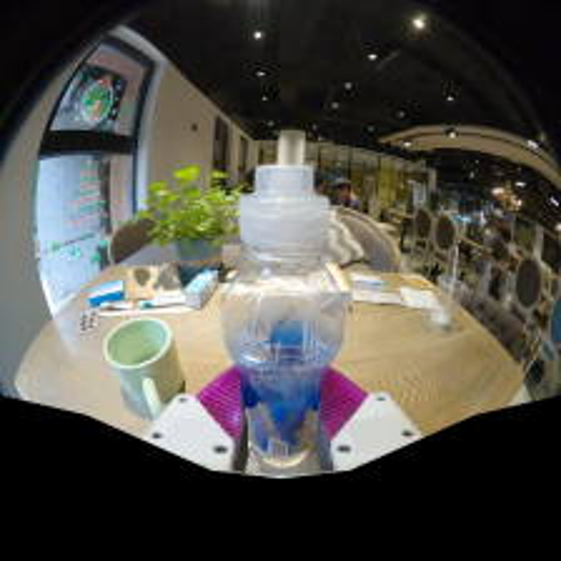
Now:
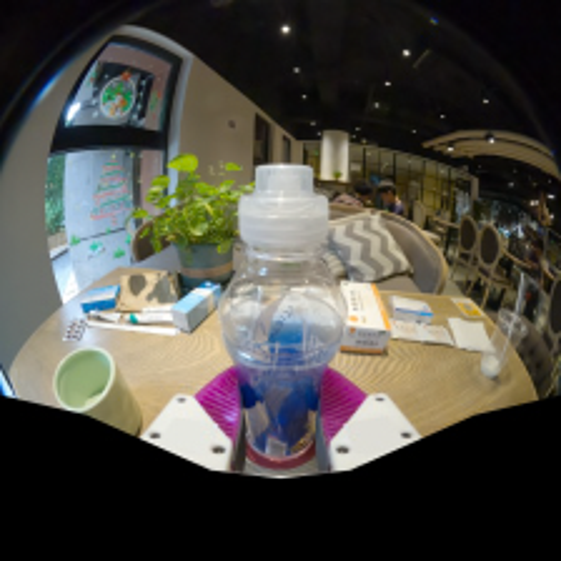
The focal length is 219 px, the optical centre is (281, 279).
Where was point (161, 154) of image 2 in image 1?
[130, 158]
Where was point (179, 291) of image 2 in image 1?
[181, 280]
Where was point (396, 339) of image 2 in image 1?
[357, 301]
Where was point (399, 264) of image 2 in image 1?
[355, 253]
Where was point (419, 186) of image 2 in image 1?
[374, 180]
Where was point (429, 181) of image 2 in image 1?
[384, 175]
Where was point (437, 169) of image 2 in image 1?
[392, 163]
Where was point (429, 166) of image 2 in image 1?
[384, 161]
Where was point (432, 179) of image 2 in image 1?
[387, 173]
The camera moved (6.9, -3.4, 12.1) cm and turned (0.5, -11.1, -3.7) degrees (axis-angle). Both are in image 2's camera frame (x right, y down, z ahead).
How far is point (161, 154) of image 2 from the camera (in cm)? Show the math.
In image 1: (130, 158)
Lens distortion: too large to triangulate
Estimated depth: about 139.5 cm
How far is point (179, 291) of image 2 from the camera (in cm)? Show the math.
In image 1: (181, 280)
Lens distortion: too large to triangulate
Estimated depth: about 44.0 cm
